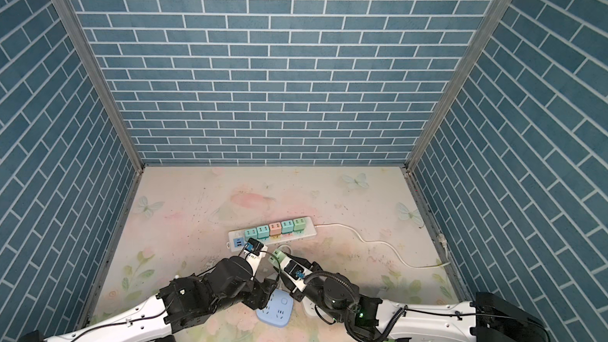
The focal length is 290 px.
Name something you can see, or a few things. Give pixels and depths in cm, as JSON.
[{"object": "pink plug adapter", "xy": [275, 229], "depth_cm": 95.0}, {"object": "green plug adapter", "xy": [299, 224], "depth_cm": 96.6}]
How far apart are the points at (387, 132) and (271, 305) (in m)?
0.803
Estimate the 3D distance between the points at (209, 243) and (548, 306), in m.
0.925
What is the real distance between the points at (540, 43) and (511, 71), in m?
0.091
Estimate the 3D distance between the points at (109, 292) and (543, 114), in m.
1.269
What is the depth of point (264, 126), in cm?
112.0
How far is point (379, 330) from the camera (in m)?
0.578
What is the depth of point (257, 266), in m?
0.643
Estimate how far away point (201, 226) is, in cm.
104.4
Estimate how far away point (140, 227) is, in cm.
104.5
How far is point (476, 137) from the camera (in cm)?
89.6
